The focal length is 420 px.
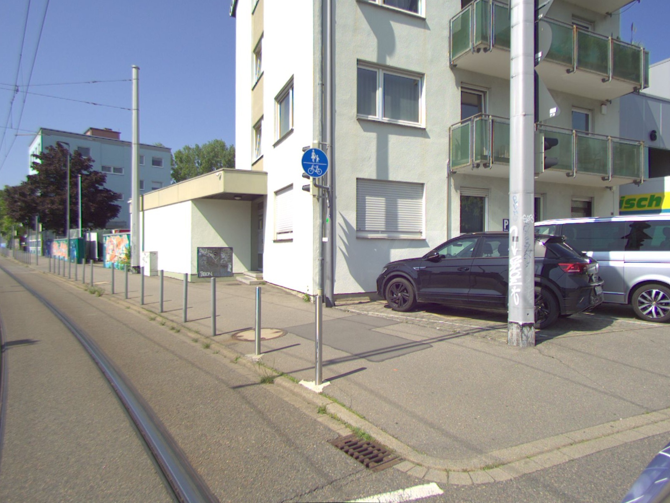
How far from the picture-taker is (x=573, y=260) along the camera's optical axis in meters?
6.51

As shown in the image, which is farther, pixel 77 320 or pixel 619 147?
pixel 619 147

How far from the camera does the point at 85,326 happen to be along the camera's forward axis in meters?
7.74

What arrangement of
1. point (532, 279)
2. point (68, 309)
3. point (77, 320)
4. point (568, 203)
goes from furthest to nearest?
point (568, 203) > point (68, 309) > point (77, 320) > point (532, 279)

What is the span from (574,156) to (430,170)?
156 inches

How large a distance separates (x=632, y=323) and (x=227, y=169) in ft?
35.3

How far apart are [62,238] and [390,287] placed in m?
42.3

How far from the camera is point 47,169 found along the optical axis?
1634 inches

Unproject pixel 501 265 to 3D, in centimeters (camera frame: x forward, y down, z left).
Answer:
(702, 23, -283)

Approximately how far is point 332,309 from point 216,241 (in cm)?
796

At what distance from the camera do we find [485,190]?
11.6 meters

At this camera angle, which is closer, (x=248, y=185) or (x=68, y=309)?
(x=68, y=309)

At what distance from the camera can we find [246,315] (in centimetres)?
831

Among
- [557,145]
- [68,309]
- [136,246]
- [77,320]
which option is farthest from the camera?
[136,246]

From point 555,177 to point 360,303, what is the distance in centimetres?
731

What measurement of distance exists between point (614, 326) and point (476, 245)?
250 cm

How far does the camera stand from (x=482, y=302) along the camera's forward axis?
726 centimetres

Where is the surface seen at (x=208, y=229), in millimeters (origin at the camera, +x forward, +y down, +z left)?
(15083, -787, 4585)

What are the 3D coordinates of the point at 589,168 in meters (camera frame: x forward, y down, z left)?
(11.35, -2.19, -7.01)

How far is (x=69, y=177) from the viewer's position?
140 ft

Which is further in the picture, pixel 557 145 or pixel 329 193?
pixel 557 145

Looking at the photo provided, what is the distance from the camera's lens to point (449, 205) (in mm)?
11036

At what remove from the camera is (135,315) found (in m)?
9.09
